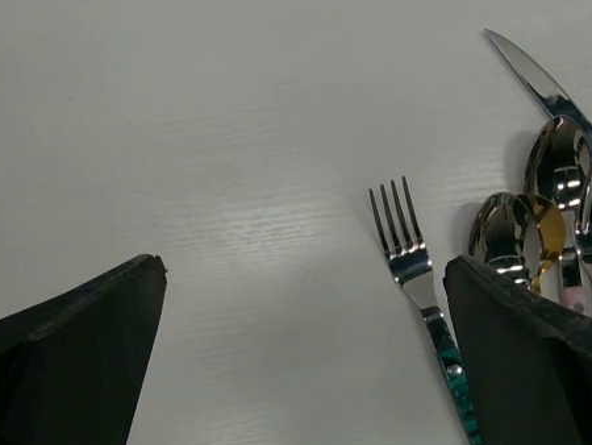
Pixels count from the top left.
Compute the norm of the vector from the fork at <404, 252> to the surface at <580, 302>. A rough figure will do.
104 mm
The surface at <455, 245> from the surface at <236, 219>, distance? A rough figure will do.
127 mm
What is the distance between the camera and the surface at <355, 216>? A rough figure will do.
295 mm
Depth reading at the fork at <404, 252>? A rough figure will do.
291 mm
